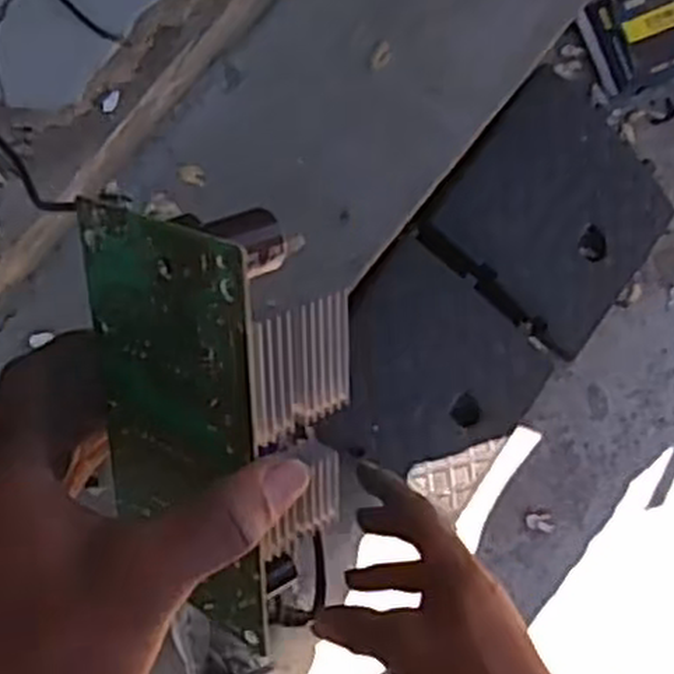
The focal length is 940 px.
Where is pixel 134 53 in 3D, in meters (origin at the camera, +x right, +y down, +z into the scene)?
(-0.194, -0.269, 0.896)

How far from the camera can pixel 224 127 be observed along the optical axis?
1036 millimetres

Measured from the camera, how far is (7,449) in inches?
12.06

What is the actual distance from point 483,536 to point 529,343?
243 millimetres

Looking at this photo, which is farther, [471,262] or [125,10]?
[471,262]

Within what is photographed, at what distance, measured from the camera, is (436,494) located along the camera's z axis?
113.2 centimetres

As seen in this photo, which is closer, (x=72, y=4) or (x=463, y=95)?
(x=72, y=4)

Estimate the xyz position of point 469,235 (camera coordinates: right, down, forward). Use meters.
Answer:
(0.150, -0.115, 1.107)

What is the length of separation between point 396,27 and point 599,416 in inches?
20.89

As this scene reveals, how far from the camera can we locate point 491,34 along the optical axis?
1086mm

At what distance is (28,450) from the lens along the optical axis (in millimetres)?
304

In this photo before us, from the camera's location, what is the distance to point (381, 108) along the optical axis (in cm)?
106.3

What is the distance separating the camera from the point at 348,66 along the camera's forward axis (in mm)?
1060

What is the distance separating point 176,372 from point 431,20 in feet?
2.825

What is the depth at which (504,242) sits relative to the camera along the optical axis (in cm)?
113.0

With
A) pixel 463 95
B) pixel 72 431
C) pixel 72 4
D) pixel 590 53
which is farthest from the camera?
pixel 590 53

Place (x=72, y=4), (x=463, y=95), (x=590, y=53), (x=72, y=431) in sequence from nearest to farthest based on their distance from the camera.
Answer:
1. (x=72, y=431)
2. (x=72, y=4)
3. (x=463, y=95)
4. (x=590, y=53)

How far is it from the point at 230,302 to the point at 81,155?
683mm

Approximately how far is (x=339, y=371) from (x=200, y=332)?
53 mm

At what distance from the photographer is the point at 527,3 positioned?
1090 millimetres

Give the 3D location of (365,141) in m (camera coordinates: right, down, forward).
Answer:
(0.029, -0.215, 1.061)

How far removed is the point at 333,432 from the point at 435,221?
271 mm

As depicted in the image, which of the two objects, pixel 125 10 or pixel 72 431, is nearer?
pixel 72 431
